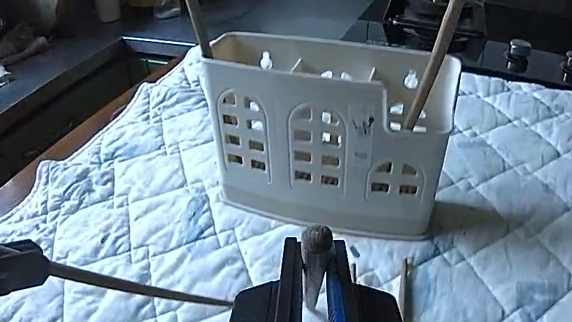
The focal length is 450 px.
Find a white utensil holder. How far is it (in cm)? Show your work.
Location: (330, 148)
Endpoints: (212, 119), (444, 150)
Apparent span = √((444 − 212)² + (150 − 119)²) = 234 px
Actual span ≈ 18.3 cm
Depth = focal length × actual span ÷ apparent span = 450 × 18.3 ÷ 234 = 35.2 cm
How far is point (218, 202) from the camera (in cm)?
41.1
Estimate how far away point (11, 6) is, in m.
0.864
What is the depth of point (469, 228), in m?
0.376
